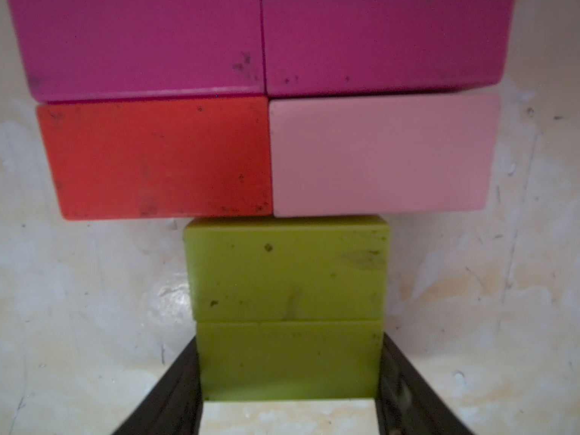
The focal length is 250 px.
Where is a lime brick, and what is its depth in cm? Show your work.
Pixel: (269, 268)
Opposite edges: (188, 270), (386, 267)
Apparent span = √((386 - 188)² + (270 - 267)²) = 198 px
Real span ≈ 6.0 cm
Depth = focal length · real span / apparent span = 250 · 6.0 / 198 = 7.6 cm
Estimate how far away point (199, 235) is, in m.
0.07
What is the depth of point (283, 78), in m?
0.07
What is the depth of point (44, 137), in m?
0.07
